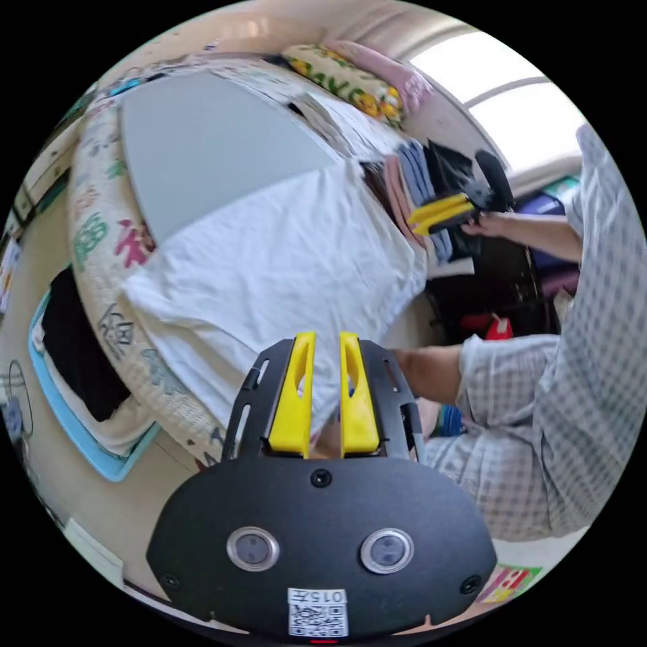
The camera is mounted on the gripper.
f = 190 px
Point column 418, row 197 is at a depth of 31 cm.
